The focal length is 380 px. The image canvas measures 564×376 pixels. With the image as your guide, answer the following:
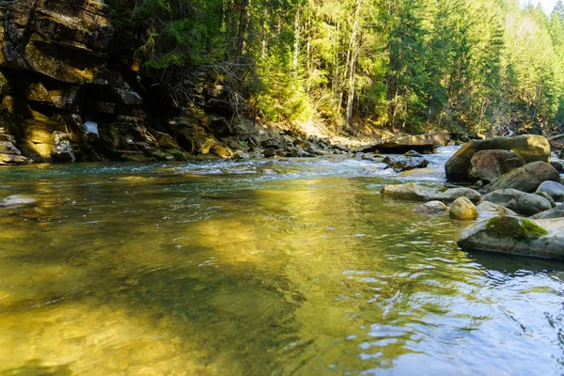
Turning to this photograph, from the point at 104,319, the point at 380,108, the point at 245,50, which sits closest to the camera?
the point at 104,319

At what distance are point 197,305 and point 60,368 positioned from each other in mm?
784

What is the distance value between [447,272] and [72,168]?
10370 mm

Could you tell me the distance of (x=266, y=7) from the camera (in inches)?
705

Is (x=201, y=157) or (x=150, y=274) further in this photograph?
(x=201, y=157)

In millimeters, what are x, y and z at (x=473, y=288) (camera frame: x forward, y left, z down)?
(2572, -1306, 683)

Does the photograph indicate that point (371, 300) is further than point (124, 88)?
No

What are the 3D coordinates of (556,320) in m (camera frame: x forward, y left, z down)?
(2.11, -1.54, 0.74)

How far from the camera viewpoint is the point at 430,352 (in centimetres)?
178

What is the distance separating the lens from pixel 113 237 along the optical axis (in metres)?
3.75

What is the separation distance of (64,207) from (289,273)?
3980 millimetres

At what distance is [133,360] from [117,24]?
15.9 metres

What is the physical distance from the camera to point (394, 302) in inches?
92.0

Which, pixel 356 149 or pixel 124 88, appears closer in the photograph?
pixel 124 88

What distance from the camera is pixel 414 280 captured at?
2703 millimetres

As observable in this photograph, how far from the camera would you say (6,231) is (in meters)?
3.86

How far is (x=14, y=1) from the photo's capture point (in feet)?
38.2

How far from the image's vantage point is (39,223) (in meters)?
4.27

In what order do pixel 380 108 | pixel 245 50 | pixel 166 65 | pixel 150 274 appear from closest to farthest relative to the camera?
pixel 150 274 → pixel 166 65 → pixel 245 50 → pixel 380 108

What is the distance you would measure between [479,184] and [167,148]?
11.3 metres

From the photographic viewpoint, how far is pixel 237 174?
33.7 ft

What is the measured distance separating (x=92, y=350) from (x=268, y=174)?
8.81 metres

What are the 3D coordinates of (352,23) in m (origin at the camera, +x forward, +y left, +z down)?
(31.80, -5.99, -13.92)
